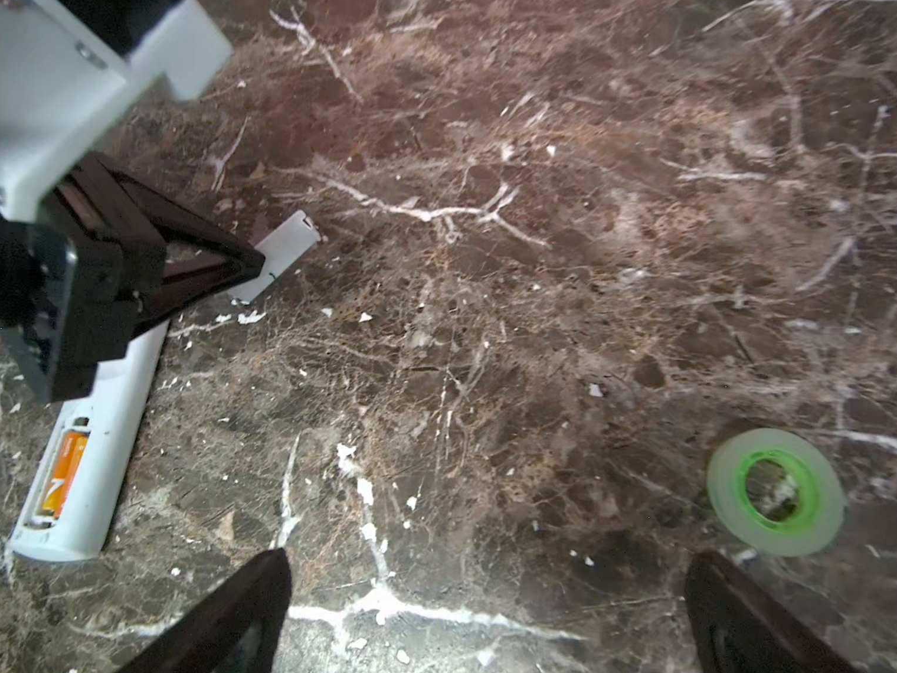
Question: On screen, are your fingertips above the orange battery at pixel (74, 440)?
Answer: No.

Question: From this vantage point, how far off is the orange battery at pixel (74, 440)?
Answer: The camera is 9.7 inches from the orange battery.

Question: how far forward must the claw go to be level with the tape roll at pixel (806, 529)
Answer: 2.2 inches from the fingertips.

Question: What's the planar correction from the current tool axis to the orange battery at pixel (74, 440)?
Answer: It's 10.0 inches left and 2.9 inches down.

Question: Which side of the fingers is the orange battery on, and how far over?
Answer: Best guess: 10.0 inches left.

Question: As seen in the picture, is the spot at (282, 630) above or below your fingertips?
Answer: The spot at (282, 630) appears below the fingertips in the picture.

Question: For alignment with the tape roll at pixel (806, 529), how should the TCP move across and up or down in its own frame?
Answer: The gripper should go 5.5 inches right and 2.2 inches down.

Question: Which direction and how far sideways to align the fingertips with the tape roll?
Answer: It comes to 5.5 inches right.

